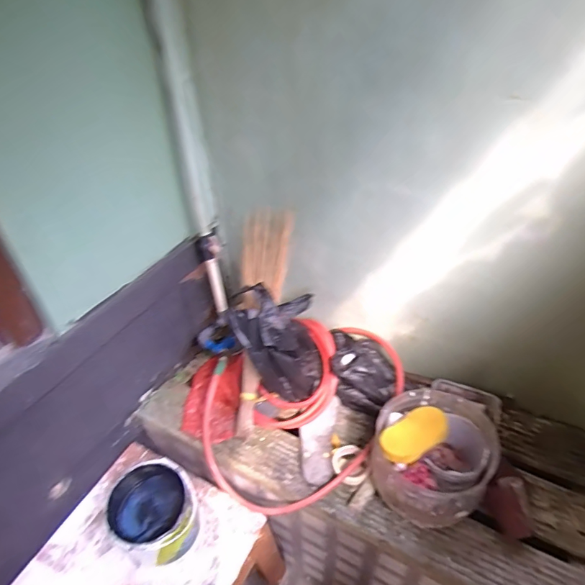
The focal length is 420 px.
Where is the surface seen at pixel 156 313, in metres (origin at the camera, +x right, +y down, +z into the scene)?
(-0.373, 0.057, 1.165)

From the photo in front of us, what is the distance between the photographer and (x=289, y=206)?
1.177 metres

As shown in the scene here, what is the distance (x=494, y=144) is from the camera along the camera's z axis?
0.818 metres

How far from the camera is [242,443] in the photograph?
1.121 m

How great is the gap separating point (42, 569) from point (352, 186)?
3.868ft

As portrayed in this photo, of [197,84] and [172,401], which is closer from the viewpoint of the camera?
[197,84]

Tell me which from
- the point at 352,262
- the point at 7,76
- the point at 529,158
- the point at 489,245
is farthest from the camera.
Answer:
the point at 352,262

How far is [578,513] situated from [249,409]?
0.807m

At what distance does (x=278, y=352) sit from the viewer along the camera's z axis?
1.062 m

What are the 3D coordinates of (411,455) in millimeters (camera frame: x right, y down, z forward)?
(236, 325, 844)

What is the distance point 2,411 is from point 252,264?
0.661 metres

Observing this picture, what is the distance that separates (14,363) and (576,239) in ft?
3.778

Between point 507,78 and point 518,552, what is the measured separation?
3.144ft

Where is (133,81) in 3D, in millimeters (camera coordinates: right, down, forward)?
(-327, -434, 877)

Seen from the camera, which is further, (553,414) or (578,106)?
(553,414)

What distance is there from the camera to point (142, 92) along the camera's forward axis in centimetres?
92.6

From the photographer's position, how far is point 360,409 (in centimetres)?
113.0

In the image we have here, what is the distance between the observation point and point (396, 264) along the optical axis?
1.080m

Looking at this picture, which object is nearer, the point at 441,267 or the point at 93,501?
the point at 441,267

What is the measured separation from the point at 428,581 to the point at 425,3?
1.182m

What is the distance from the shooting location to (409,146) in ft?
3.104

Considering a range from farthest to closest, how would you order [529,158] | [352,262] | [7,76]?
[352,262] > [529,158] > [7,76]

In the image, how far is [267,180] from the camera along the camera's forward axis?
116.4 cm
